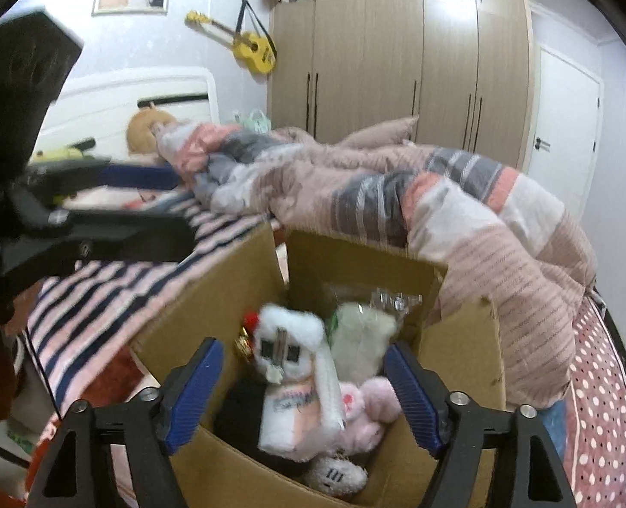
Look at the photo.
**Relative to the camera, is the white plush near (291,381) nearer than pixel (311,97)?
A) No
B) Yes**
B

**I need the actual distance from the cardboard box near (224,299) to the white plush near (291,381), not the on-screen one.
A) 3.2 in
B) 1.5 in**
A

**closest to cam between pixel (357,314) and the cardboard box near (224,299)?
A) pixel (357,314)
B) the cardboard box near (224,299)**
B

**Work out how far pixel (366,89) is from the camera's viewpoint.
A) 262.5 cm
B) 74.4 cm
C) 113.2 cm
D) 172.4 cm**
D

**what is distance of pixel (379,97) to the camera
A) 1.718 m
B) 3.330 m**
A

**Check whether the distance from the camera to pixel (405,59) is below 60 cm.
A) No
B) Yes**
A

